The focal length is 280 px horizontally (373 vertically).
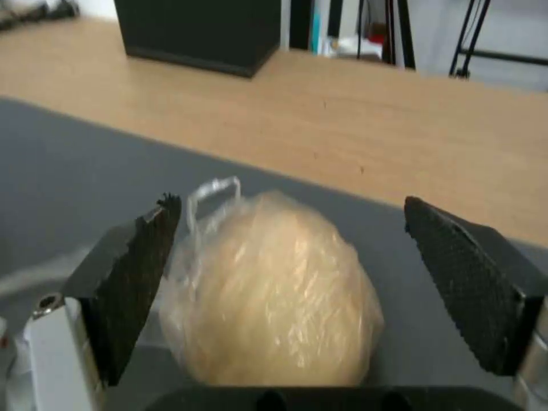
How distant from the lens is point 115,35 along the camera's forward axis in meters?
0.417

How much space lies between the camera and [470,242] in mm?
90

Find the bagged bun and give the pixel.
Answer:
[274,296]

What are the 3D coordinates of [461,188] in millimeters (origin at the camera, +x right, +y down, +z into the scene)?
(141, -10, 212)

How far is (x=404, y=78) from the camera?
0.338m

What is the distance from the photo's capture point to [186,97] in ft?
0.955

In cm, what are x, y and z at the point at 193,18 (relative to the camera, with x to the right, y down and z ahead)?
(-10.2, -17.3, 34.3)

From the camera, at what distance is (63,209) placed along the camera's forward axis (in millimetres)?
186

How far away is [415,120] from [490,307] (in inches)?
8.82

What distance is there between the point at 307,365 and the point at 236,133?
0.596 ft

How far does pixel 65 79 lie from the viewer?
1.039 ft

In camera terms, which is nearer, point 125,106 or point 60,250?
point 60,250

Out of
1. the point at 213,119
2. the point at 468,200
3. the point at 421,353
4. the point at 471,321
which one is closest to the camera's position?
the point at 471,321

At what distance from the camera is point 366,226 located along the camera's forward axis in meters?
0.183

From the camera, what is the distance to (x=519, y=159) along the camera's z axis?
0.778ft

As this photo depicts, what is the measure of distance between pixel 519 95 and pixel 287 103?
26.8 cm

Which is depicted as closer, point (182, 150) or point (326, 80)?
point (182, 150)

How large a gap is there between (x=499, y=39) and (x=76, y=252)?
114.42 inches
